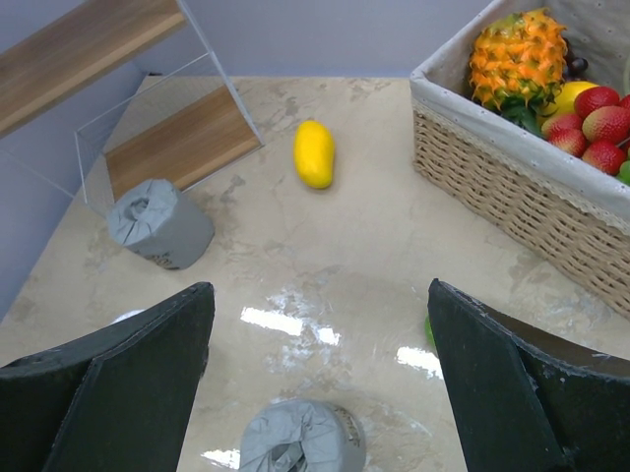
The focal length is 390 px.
[request] For the log: distance between the grey roll at pixel (302,437) and the spot at (116,262)? Measure in mm. Roughly is fine. Spell it out.
[reply] Four hundred seventy-nine millimetres
[request] Could you estimate how far the spot at (305,202) is from the camera? Measure in mm. Roughly is fine. Spell it out.
[reply] Six hundred fifteen millimetres
[request] What depth would a depth sensor at the camera report for the spot at (612,331)? Measure in mm. Roughly is fine. Spell it out.
[reply] Four hundred thirty-three millimetres
